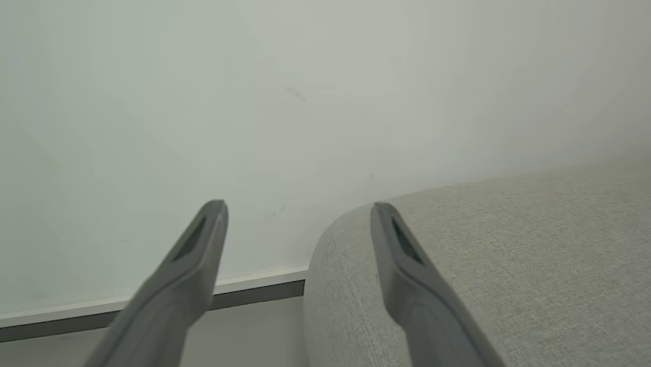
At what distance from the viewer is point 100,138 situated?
0.58m

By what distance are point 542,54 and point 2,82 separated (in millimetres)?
880

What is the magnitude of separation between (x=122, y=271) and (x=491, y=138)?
75.4 centimetres

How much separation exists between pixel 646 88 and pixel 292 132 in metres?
0.69

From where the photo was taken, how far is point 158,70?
0.55 m

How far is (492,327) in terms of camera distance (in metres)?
0.26

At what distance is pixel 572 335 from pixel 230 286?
24.18 inches

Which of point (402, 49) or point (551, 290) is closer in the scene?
point (551, 290)

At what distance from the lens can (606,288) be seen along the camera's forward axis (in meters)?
0.27

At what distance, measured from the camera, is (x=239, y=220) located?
2.256 ft

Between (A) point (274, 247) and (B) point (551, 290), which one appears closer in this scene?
(B) point (551, 290)

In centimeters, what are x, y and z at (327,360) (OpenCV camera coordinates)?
(0.1, 16.3, 33.5)

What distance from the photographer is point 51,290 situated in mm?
673

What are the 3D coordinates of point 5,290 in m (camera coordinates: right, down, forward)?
(-0.617, 0.207, 0.654)

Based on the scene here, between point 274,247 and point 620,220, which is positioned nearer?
point 620,220

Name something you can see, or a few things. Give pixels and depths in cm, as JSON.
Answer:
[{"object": "white wall", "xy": [200, 41], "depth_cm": 54.9}]

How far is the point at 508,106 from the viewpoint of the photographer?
0.69 meters

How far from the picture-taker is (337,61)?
23.59 inches
